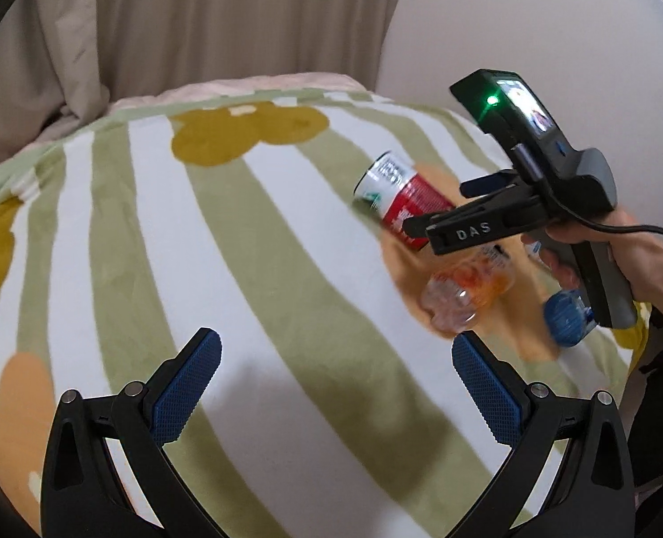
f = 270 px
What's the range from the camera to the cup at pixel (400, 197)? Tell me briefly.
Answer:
From where the picture was taken, the cup at pixel (400, 197) is about 25.1cm away.
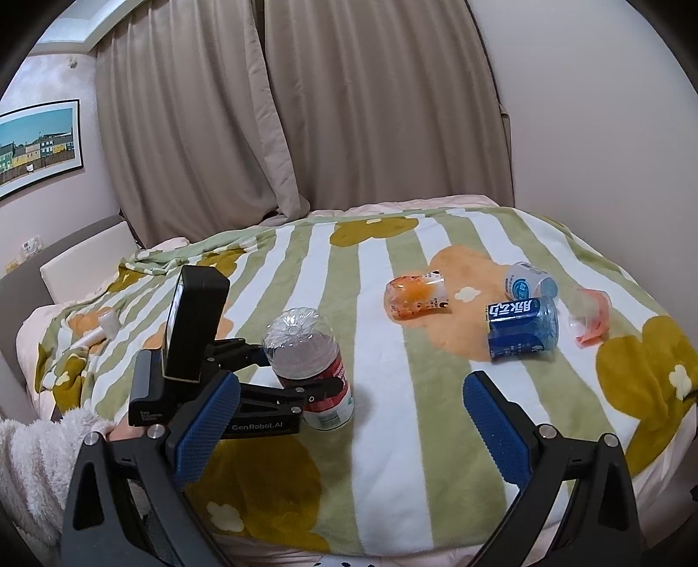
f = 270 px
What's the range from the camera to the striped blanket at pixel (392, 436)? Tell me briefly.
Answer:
From where the picture was taken, the striped blanket at pixel (392, 436) is about 21.8cm away.
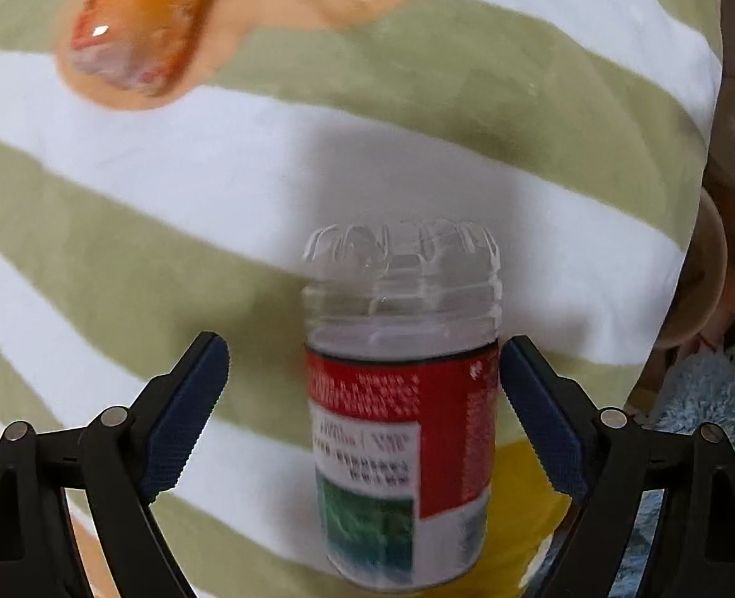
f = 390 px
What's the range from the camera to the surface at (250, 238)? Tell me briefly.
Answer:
From where the picture was taken, the surface at (250, 238) is about 14.9cm away.
